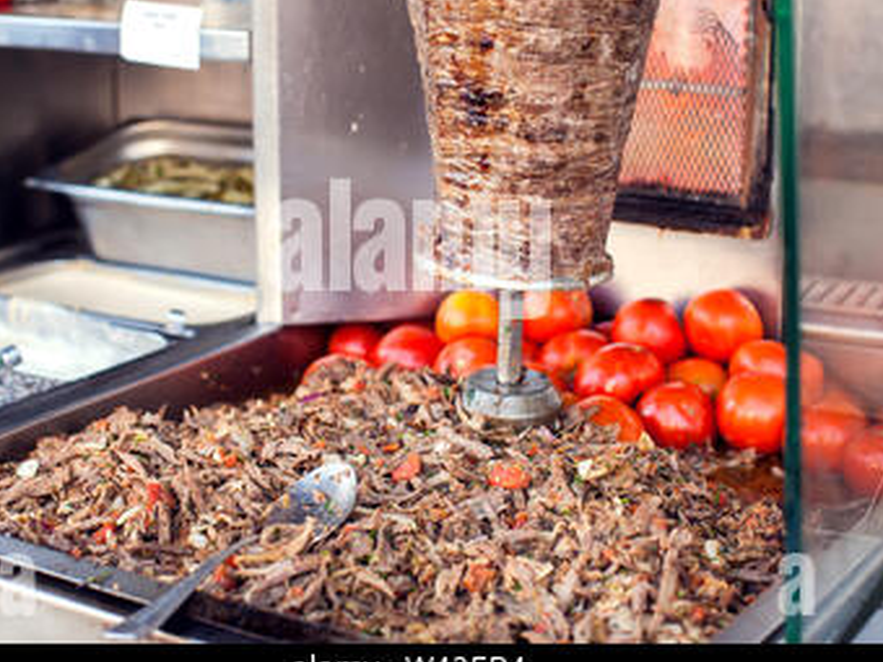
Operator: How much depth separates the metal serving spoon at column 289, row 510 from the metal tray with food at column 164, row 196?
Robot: 0.6 metres
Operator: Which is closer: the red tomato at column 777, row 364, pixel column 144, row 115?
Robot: the red tomato at column 777, row 364
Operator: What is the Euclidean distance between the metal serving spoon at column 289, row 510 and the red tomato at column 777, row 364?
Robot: 0.5 metres
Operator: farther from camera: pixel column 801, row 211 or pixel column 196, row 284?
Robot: pixel column 196, row 284
